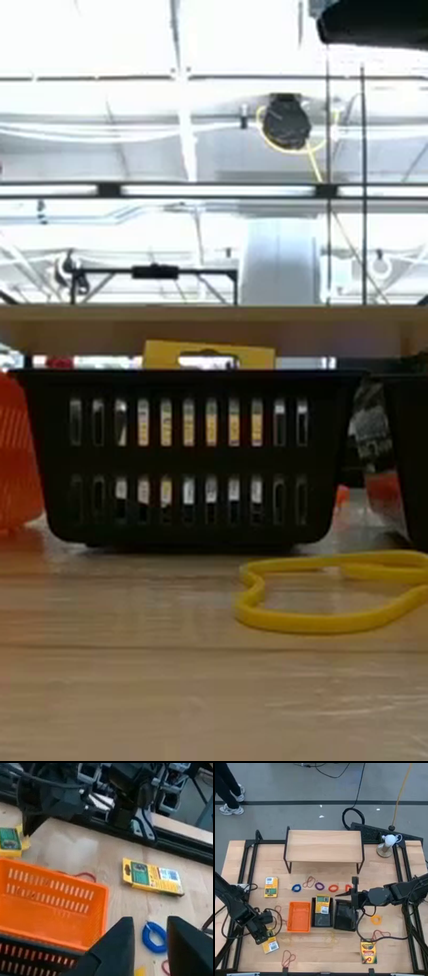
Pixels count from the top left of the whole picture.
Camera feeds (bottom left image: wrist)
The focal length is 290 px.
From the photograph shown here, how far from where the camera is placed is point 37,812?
1.440 feet

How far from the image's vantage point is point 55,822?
23.56 inches

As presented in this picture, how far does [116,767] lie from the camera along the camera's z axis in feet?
1.779

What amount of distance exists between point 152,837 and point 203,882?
0.149m

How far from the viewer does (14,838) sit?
1.625 feet

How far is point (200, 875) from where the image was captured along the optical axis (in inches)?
24.30

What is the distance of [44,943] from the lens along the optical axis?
0.978 ft

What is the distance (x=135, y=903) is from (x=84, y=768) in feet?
6.269

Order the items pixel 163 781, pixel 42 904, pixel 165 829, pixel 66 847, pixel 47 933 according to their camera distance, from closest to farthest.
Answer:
1. pixel 47 933
2. pixel 42 904
3. pixel 66 847
4. pixel 165 829
5. pixel 163 781

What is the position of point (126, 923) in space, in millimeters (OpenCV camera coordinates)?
(7, 18, 95)

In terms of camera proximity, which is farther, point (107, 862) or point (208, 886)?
point (208, 886)

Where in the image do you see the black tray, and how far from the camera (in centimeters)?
(6, 961), 30.0 centimeters

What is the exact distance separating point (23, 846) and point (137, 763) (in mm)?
256

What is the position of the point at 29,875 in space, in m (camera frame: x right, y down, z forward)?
(-0.104, 0.009, 0.390)

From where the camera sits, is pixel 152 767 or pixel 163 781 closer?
pixel 152 767

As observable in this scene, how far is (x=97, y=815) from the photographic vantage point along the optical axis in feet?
2.095

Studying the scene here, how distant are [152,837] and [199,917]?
0.708 ft

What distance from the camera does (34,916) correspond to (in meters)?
0.390
